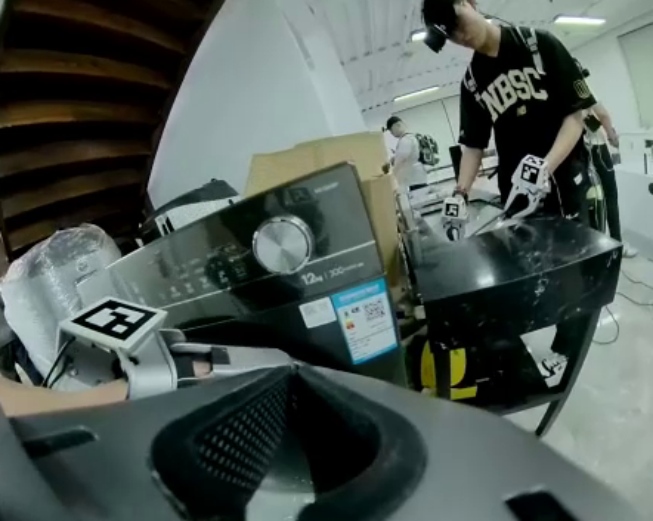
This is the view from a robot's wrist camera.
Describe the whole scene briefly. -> This is a bright, white-walled room seen through a wide-angle camera. A dark appliance panel with a silver knob sits in the foreground beside cardboard and clear plastic wrapping. On the right, a person in a black shirt works at a black table with hand-held grippers, and other people are further back.
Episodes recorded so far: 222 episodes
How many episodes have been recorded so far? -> 222 episodes have been recorded so far.
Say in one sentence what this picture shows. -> A cluttered indoor workspace with a dark appliance panel in front and a person in a black shirt holding grippers at a black table.
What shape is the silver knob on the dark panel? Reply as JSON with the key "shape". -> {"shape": "round"}
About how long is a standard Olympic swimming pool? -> 50 metres
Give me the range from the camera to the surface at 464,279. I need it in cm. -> 44.9 cm
